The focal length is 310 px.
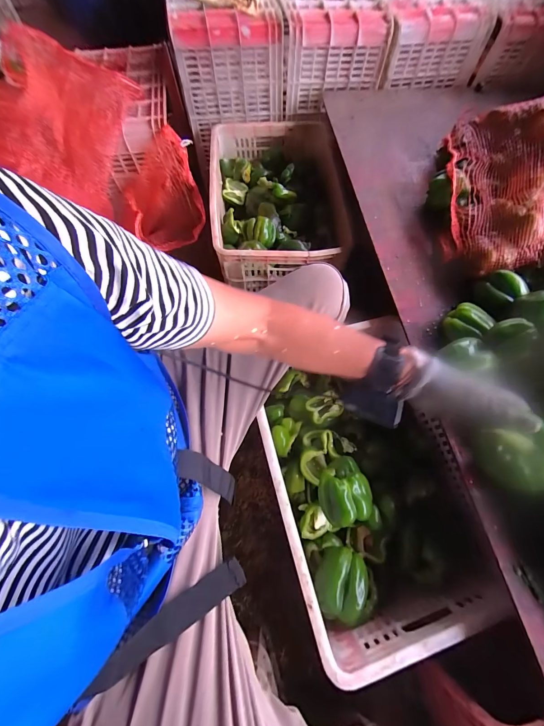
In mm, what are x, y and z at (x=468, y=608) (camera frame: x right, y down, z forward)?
(311, 380, 498)

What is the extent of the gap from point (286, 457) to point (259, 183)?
0.83 meters

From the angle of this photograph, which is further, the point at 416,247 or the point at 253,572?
the point at 253,572

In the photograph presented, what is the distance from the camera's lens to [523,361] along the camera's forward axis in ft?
1.46

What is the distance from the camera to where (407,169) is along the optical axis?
743 mm

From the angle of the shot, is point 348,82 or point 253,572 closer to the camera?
point 253,572

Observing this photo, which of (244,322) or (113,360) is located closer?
(113,360)

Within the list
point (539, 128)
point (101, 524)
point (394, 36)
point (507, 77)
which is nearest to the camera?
point (101, 524)

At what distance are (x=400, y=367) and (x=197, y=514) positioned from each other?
288 millimetres

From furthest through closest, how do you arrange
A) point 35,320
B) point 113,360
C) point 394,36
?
1. point 394,36
2. point 113,360
3. point 35,320

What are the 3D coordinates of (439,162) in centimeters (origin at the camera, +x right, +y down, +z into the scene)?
(45.0, -54.0, 75.3)

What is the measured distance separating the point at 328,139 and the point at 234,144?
0.30 meters

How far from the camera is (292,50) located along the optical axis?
833 millimetres

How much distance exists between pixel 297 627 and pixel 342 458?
384 millimetres

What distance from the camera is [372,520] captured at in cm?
56.5

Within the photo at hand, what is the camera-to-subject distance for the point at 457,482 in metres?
0.61

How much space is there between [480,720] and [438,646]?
0.08 m

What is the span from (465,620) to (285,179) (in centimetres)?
106.5

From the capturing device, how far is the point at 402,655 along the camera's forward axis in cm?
45.5

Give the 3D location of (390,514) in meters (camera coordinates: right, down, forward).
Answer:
(0.216, 0.267, 0.563)

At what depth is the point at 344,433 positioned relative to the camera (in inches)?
27.07

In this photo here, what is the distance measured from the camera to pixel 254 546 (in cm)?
76.0

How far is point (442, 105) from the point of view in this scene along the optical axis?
978 mm
